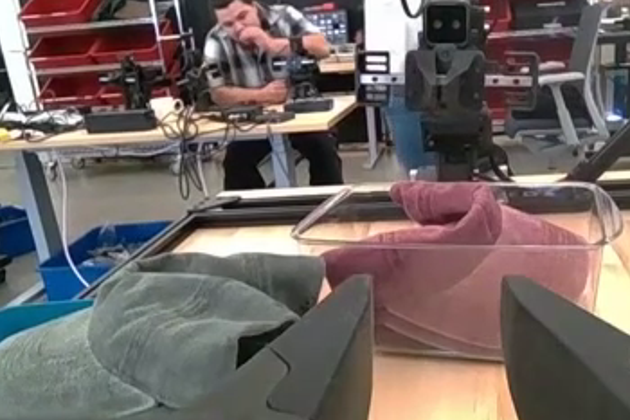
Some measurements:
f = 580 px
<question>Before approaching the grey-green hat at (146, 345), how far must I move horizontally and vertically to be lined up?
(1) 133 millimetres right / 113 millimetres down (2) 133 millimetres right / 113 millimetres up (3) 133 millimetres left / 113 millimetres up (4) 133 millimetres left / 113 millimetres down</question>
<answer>(4) 133 millimetres left / 113 millimetres down</answer>
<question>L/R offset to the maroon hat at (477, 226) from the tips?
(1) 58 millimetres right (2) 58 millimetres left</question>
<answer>(1) 58 millimetres right</answer>
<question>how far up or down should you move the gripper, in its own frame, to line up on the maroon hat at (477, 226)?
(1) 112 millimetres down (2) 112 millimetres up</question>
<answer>(1) 112 millimetres down</answer>
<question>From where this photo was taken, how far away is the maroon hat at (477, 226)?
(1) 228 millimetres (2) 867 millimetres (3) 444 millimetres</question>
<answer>(3) 444 millimetres</answer>
